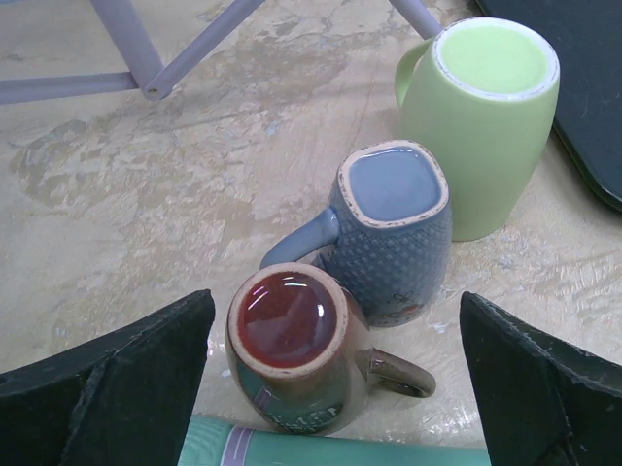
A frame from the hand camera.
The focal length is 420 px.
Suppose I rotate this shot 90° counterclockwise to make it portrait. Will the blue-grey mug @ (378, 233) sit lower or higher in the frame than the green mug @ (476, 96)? lower
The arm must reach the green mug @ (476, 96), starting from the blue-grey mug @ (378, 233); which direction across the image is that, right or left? right
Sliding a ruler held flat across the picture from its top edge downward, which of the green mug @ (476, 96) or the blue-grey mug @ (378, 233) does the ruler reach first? the green mug
